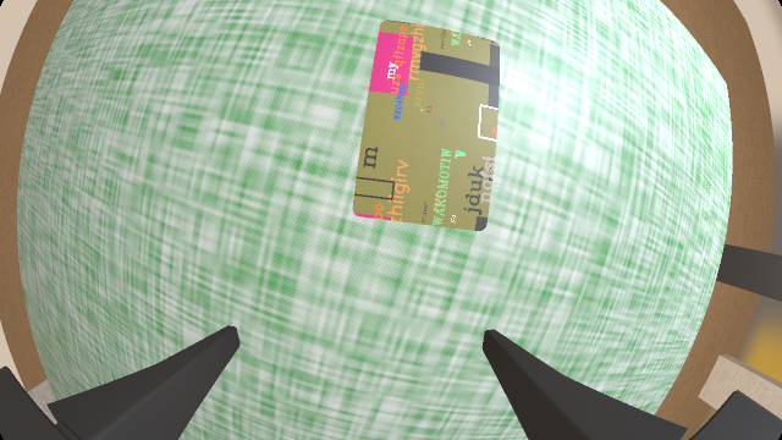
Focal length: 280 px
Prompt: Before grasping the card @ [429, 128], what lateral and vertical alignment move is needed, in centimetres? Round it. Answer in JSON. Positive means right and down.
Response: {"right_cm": 3, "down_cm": -8}

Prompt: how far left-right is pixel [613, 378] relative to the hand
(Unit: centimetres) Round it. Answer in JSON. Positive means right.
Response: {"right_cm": 17}

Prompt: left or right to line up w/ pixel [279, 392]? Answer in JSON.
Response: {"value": "left"}

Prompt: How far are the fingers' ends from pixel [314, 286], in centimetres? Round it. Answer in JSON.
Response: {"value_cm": 3}

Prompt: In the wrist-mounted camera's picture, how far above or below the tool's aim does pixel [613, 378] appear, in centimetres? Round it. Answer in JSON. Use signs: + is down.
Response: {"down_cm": 6}

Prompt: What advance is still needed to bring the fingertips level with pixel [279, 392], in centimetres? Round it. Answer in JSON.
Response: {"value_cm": 1}

